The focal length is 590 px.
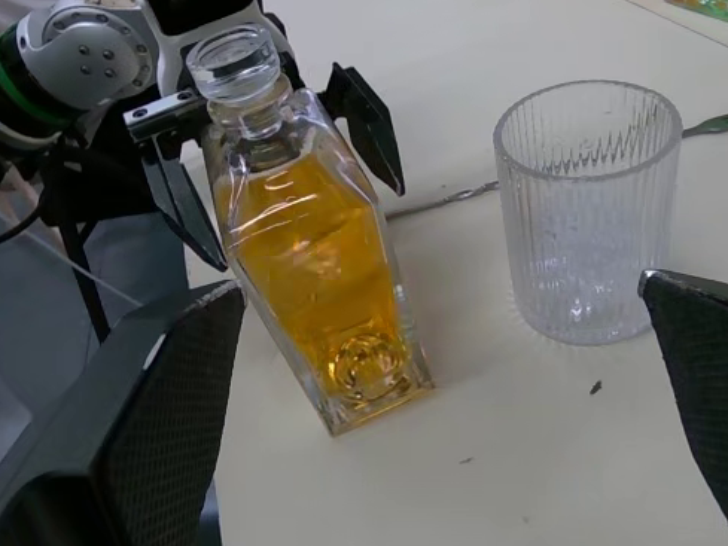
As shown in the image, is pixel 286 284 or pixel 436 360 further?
pixel 436 360

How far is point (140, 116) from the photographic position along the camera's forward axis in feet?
0.774

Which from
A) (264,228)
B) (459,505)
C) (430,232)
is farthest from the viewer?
(430,232)

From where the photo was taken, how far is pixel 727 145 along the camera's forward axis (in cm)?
32.3

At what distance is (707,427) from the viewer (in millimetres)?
84

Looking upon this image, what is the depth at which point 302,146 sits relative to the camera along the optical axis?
189 millimetres

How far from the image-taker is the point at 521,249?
9.52 inches

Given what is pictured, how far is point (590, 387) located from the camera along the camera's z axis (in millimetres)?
245

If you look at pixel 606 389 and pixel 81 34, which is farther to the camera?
pixel 81 34

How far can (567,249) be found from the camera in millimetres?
220

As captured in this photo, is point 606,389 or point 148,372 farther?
point 606,389

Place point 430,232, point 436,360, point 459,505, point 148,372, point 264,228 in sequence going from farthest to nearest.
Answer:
point 430,232 > point 436,360 > point 459,505 > point 264,228 > point 148,372

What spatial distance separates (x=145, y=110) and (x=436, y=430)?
18.1 centimetres

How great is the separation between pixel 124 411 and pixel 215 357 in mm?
24

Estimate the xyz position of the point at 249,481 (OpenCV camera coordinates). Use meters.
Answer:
(-0.049, 0.088, 0.253)

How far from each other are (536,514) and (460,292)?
4.59 inches

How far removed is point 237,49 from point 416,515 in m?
0.178

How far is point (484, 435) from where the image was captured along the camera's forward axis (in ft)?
0.793

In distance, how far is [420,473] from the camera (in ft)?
0.778

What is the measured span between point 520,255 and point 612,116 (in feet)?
0.227

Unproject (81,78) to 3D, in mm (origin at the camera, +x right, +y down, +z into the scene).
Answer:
(-151, -104, 311)

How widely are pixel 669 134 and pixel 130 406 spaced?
0.688ft

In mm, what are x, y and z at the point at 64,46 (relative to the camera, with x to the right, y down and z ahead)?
(-153, -116, 297)
